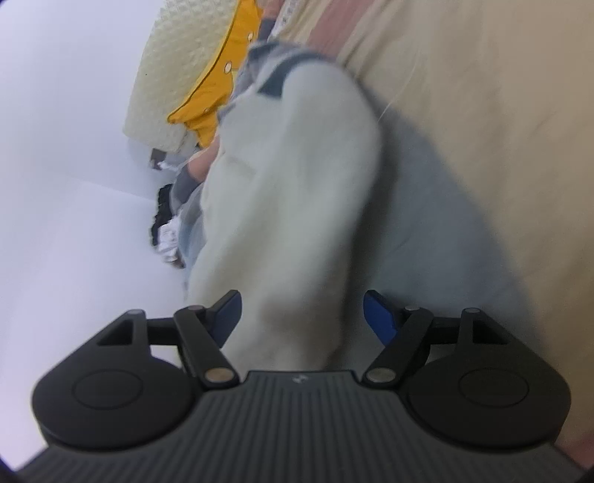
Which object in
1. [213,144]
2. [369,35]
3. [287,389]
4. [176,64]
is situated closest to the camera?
[287,389]

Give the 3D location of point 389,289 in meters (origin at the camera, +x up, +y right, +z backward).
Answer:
(-0.036, 0.053, -0.159)

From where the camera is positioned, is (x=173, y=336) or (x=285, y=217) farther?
(x=285, y=217)

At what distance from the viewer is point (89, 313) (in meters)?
1.00

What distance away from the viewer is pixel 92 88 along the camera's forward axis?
3.312ft

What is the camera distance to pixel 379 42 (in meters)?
0.23

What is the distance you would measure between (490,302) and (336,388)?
0.10 metres

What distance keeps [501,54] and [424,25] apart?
9.3 centimetres

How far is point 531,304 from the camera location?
0.280 feet

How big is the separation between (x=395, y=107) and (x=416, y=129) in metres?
0.03

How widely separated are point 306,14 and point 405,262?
0.62 metres

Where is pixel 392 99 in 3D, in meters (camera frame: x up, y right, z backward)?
(0.104, 0.071, -0.192)

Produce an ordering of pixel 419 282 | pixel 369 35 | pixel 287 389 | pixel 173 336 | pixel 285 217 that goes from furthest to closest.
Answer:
pixel 369 35 > pixel 285 217 > pixel 419 282 > pixel 173 336 > pixel 287 389

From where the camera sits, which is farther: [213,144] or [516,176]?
[213,144]

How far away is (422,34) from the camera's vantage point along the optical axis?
0.17 m

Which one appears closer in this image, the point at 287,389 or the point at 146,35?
the point at 287,389

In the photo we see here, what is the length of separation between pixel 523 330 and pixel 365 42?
0.988ft

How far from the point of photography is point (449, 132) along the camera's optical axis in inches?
5.60

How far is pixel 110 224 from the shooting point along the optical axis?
4.560 feet

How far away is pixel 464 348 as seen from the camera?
6.0 cm

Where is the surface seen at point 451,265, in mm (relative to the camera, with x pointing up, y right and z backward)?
(-18, 77, -127)

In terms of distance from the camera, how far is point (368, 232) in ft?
0.60

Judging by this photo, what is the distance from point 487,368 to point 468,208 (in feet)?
0.32
